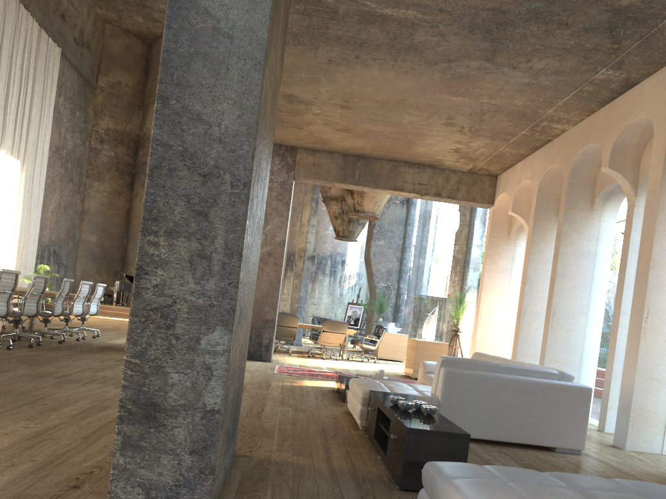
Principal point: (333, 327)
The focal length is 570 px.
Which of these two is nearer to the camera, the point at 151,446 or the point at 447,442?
the point at 151,446

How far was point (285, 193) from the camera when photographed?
33.2 ft

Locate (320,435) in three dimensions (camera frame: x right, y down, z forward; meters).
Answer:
(-0.10, 0.86, 4.49)

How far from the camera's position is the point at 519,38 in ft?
18.2

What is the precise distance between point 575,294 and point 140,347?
656cm

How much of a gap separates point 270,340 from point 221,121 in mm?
7803

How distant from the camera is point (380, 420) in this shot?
4294mm

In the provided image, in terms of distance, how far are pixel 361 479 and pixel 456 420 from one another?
1794 millimetres

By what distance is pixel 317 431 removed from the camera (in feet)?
15.3

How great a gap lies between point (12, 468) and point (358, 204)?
41.4 ft

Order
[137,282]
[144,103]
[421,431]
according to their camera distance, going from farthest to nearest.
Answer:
[144,103] > [421,431] > [137,282]

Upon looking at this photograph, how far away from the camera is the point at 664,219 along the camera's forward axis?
18.3 feet

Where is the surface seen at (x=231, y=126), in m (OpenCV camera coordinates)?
(-0.44, -0.86, 2.46)

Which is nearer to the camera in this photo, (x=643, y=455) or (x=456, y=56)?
(x=643, y=455)

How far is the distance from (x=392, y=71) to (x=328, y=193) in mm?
12575

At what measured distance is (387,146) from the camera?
943cm

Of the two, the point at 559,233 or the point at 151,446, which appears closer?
the point at 151,446

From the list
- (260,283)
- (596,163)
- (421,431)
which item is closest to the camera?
(421,431)

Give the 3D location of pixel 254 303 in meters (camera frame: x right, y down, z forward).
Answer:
(-1.39, -0.41, 10.12)

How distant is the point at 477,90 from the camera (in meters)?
6.85

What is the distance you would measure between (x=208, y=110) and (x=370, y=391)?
2.84m

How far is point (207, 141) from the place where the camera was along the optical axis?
8.06 ft

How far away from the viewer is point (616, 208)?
31.9 meters
